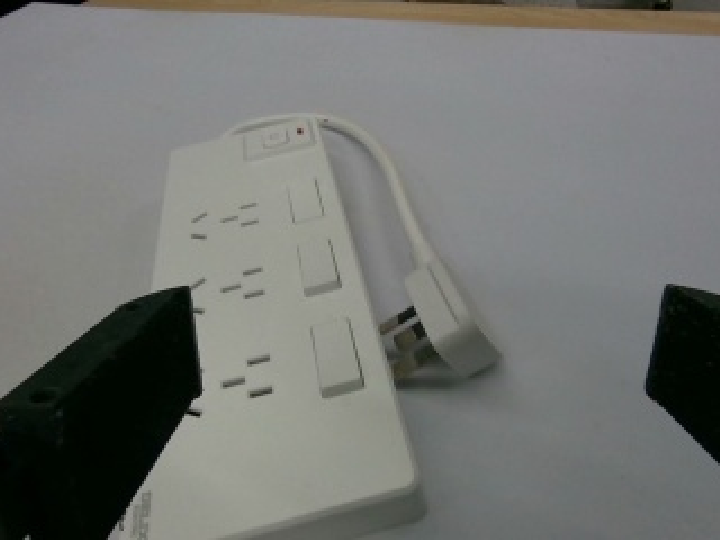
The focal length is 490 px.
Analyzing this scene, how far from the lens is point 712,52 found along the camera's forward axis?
1.003 feet

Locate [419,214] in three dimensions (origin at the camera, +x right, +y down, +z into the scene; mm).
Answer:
(30, -28, 244)

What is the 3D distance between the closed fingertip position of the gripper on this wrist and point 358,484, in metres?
0.060

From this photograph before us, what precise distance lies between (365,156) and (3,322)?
0.203 meters

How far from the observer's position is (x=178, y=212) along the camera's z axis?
23.7cm

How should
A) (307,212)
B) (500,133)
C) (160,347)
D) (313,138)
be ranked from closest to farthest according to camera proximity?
1. (160,347)
2. (307,212)
3. (313,138)
4. (500,133)

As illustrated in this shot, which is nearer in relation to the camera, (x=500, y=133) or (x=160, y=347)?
(x=160, y=347)

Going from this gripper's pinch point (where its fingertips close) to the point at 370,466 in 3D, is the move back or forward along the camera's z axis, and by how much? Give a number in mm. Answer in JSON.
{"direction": "forward", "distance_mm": 27}

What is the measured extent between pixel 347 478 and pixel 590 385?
0.303 ft

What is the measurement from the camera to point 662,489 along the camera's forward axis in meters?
0.144

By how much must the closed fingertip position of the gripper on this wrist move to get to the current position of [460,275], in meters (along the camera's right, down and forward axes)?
(0.031, -0.004, 0.102)

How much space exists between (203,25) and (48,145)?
0.204m

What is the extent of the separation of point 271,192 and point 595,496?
0.588 ft

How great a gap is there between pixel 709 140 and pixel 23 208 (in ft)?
1.291

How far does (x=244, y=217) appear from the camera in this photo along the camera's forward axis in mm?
225

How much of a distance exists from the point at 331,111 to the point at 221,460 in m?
0.243

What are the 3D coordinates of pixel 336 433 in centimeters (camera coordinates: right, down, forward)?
(-0.7, 4.9, 14.8)

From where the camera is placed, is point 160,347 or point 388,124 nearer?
point 160,347

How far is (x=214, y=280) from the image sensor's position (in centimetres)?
20.1

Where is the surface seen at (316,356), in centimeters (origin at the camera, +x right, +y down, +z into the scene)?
(-1.5, 2.9, 16.6)

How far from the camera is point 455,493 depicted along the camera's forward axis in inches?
6.05

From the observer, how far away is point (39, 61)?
476 millimetres

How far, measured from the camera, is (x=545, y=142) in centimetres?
26.8

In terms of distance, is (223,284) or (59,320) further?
(59,320)

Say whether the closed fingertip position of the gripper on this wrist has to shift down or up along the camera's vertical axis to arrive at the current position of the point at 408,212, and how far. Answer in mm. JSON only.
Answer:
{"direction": "up", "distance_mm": 32}

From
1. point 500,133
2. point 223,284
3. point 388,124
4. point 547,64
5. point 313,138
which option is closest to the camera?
point 223,284

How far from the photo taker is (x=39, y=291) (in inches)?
9.84
